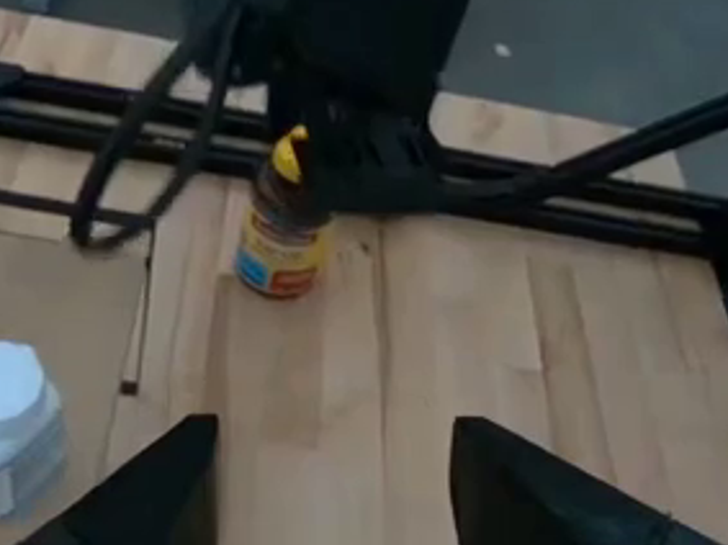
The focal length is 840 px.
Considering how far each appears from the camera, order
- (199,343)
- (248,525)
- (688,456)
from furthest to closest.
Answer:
1. (688,456)
2. (199,343)
3. (248,525)

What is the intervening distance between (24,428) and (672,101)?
2638 millimetres

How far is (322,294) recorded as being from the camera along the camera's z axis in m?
0.70

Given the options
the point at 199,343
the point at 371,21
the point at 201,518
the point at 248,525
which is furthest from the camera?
the point at 199,343

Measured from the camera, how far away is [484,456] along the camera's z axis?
0.10 metres

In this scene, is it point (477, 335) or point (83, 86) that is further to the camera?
point (83, 86)

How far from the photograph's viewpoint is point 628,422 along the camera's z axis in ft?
2.30

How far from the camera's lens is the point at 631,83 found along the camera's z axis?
8.799 ft

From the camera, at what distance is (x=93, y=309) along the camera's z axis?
1.504 feet

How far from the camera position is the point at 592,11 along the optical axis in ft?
9.57

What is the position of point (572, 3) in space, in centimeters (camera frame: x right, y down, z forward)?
(68.5, -89.5, 292.3)

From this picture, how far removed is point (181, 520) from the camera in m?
0.07

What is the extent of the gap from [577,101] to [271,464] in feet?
7.14

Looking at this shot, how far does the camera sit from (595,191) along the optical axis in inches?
33.71

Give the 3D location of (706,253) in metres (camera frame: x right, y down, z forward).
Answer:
(0.332, -0.017, 0.858)

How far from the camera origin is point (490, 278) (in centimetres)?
76.6

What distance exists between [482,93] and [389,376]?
1914 mm

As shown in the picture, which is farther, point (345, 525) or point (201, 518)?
point (345, 525)

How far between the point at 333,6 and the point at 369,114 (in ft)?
0.21

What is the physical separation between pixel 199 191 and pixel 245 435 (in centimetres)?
25.0

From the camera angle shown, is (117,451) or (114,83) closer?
(117,451)

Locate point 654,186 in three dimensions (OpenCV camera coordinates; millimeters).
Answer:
(290, -85, 881)
